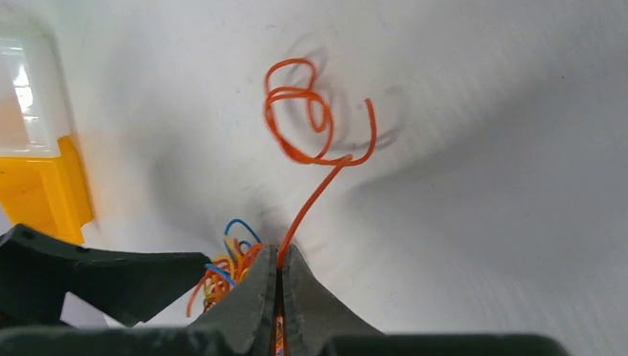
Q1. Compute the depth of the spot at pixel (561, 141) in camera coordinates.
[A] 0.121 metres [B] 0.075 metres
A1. A

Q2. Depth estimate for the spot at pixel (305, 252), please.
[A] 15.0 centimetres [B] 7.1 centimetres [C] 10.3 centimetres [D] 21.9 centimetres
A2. D

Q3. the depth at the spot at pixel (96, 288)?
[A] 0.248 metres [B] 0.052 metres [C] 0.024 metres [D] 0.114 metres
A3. A

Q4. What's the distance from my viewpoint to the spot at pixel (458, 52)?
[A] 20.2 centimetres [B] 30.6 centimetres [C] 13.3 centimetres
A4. C

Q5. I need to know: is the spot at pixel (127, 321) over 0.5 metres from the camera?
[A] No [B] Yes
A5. A

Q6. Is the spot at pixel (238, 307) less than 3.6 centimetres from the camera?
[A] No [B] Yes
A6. A

